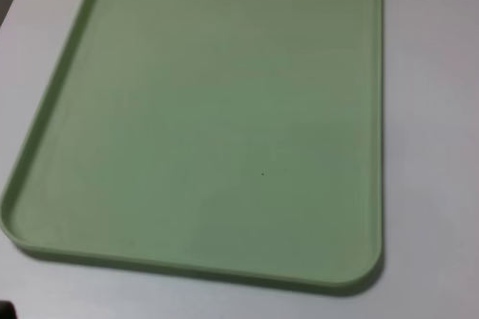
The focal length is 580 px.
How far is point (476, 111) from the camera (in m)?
0.473
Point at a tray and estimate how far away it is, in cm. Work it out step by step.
Pixel: (204, 139)
Edge pixels: (32, 125), (380, 125)
Apparent size = 380 - 32 = 348 px
Actual size ≈ 27.4 cm
Depth = focal length × actual size / apparent size = 580 × 27.4 / 348 = 45.7 cm
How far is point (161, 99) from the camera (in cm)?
48.3
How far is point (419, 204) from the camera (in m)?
0.424
